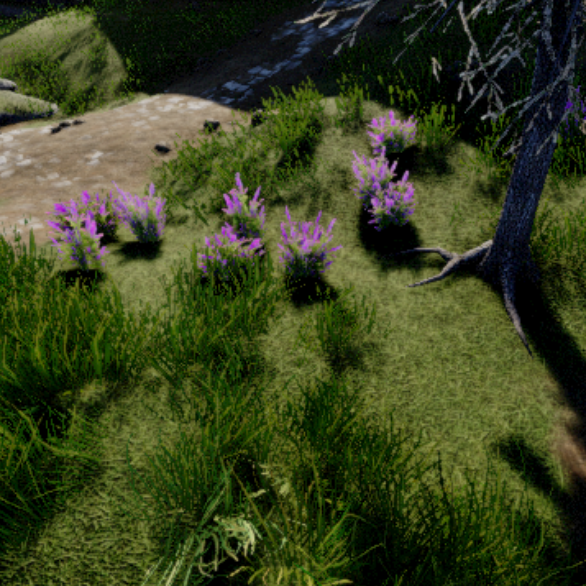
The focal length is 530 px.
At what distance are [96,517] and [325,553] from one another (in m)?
1.23

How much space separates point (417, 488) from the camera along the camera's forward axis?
10.4 ft

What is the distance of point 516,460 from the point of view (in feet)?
10.9

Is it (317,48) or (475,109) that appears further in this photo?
(317,48)

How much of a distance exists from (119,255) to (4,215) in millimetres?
2739

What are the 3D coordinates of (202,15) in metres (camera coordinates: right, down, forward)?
(-2.36, -7.52, 14.38)

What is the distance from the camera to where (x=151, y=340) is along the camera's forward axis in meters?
3.96

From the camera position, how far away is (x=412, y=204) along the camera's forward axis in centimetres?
610

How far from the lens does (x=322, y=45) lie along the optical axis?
35.9 ft

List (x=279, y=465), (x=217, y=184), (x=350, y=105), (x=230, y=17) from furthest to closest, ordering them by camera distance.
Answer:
(x=230, y=17) > (x=350, y=105) > (x=217, y=184) > (x=279, y=465)

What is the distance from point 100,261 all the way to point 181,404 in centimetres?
251

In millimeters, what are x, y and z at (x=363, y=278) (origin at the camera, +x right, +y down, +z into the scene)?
(743, -156, 5289)

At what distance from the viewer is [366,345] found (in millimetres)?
4396

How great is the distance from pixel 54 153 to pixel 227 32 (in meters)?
6.32

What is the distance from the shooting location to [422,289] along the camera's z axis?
4971 millimetres

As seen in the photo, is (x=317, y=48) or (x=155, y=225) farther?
(x=317, y=48)

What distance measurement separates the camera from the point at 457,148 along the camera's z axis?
21.8 ft

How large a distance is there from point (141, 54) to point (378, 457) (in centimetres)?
1351

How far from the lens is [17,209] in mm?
7884

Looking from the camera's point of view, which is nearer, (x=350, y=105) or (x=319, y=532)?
(x=319, y=532)

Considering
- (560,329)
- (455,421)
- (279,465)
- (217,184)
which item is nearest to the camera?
(279,465)

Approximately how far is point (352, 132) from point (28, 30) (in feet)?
49.8

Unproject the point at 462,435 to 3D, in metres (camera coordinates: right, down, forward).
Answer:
(1.19, 0.99, 3.56)
